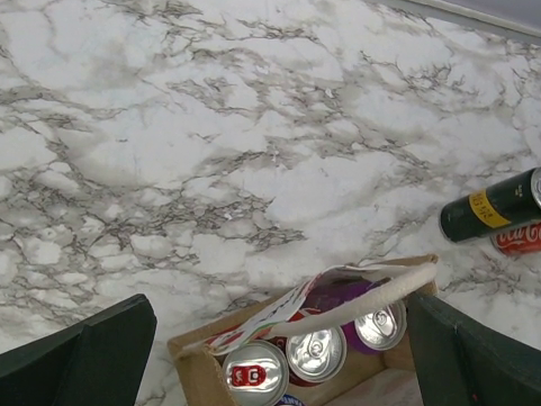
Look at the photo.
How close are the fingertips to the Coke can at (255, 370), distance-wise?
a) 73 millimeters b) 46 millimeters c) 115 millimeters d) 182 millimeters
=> d
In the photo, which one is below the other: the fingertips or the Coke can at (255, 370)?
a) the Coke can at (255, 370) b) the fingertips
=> a
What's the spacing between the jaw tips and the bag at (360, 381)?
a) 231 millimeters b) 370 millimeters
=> b
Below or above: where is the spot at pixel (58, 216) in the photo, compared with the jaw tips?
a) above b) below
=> a
